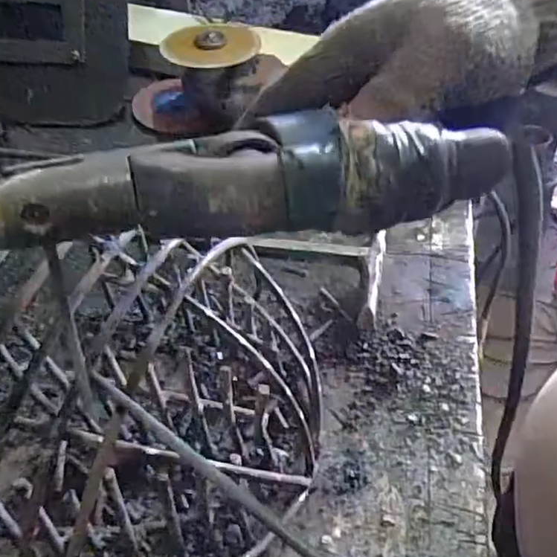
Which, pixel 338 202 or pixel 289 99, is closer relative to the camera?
pixel 338 202

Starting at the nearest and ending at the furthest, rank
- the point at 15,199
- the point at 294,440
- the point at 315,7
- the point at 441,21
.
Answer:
the point at 15,199
the point at 441,21
the point at 294,440
the point at 315,7

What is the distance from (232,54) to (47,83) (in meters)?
0.203

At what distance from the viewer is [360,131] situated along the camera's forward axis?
17.9 cm

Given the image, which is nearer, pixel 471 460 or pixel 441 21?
pixel 441 21

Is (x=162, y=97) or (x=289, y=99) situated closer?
(x=289, y=99)

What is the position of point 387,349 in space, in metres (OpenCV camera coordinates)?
(0.075, 0.049, 0.405)

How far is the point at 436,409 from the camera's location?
1.215 ft

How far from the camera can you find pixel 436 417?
1.203 ft

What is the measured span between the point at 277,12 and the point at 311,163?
651mm

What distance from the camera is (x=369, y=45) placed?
0.770 feet

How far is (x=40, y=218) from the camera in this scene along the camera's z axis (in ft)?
0.587

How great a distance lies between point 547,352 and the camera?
1.434 m

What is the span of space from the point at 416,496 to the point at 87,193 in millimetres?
255

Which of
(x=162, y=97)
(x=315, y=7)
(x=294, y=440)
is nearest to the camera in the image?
(x=294, y=440)

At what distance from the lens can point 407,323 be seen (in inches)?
16.49

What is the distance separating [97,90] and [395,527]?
1.606 feet

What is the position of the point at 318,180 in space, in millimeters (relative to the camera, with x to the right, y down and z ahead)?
(12, -30, 176)

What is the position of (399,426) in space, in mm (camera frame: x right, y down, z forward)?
(74, 91, 366)

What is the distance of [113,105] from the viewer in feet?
1.941

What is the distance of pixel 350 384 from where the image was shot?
1.279ft

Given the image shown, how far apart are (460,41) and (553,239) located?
1.725 meters
